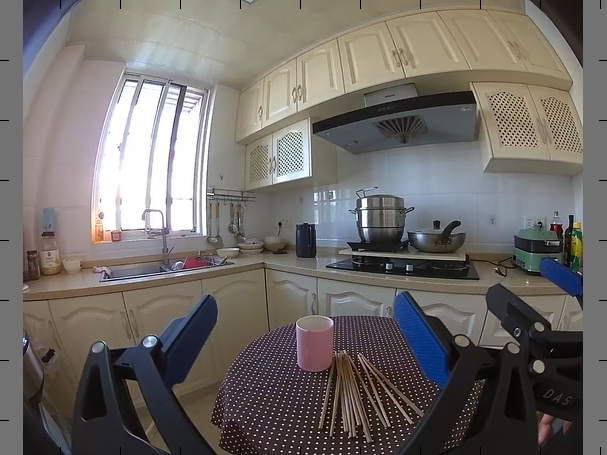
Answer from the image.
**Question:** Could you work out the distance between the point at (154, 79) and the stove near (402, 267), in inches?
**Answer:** Around 89.5 in, point to point.

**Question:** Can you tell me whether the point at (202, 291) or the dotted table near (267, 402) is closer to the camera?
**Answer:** The dotted table near (267, 402), by the look of it.

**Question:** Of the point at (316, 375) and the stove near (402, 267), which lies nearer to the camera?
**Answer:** That's the point at (316, 375).

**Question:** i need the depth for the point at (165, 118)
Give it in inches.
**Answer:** 51.3 in, roughly.

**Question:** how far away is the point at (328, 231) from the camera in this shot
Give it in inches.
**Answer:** The camera is 67.7 in from the point at (328, 231).

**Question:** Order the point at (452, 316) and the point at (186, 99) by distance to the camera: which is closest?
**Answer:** The point at (452, 316), I think.

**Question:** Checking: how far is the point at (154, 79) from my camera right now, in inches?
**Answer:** I'd say 43.6 in.

